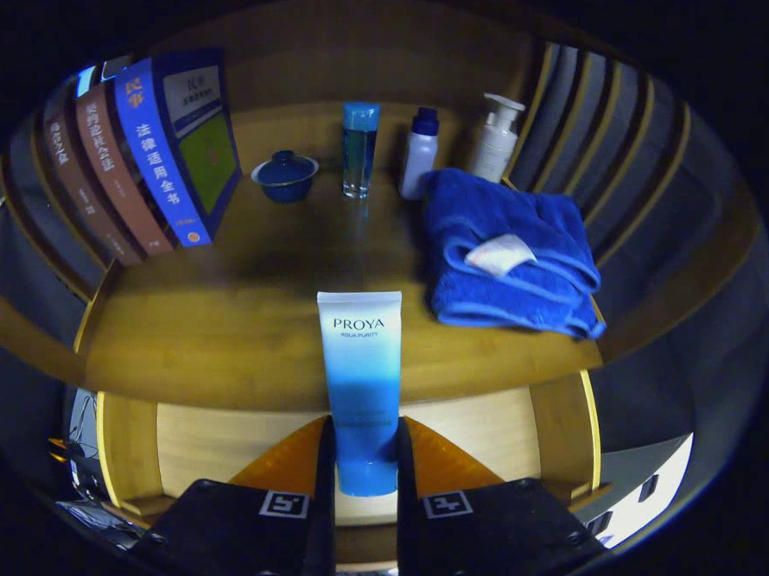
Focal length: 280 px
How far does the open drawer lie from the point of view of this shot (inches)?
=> 10.5 in
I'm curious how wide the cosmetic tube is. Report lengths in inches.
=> 1.2 in
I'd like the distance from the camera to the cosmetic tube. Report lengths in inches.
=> 4.6 in
